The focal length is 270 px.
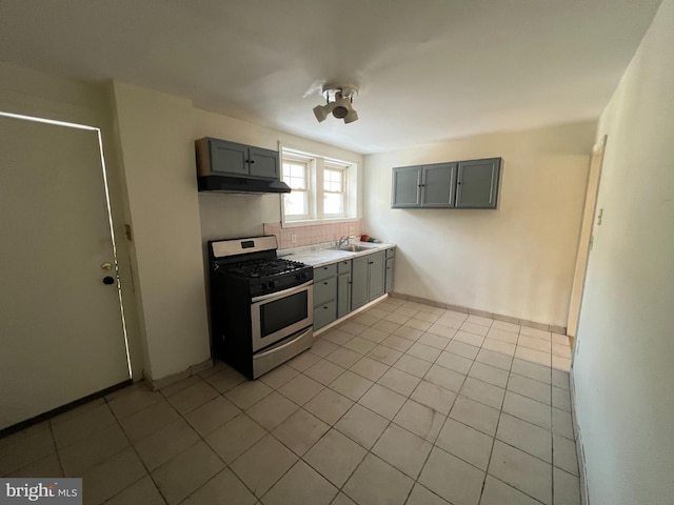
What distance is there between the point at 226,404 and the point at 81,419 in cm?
98

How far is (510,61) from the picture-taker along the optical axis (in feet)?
5.20

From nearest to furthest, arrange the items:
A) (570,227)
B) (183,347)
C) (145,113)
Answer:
(145,113) < (183,347) < (570,227)

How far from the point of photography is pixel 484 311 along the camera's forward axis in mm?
3580

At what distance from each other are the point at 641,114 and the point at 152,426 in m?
3.38

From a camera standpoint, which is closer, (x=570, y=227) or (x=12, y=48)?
(x=12, y=48)

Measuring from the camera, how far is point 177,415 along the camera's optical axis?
1927mm

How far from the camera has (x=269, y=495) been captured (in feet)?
4.56

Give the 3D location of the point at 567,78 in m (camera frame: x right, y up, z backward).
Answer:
(1.56, 1.18, -1.80)

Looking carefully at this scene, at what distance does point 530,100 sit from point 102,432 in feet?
13.2

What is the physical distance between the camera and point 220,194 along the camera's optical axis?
2598 millimetres

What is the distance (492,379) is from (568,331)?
1505 mm

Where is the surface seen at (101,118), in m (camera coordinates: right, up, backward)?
(-1.70, 0.97, -1.92)

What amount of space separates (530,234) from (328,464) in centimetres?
318

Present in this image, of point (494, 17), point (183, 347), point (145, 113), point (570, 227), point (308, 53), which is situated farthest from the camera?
point (570, 227)

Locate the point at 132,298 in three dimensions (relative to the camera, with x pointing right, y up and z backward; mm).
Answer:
(-1675, -375, -2176)

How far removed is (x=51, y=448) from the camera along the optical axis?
165 cm

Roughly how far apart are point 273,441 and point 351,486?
0.56 metres

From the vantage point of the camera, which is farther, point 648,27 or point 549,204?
point 549,204

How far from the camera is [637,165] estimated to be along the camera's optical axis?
1288mm

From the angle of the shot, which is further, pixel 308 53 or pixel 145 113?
pixel 145 113

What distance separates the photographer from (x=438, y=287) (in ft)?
12.9

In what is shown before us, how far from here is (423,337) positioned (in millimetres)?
3059
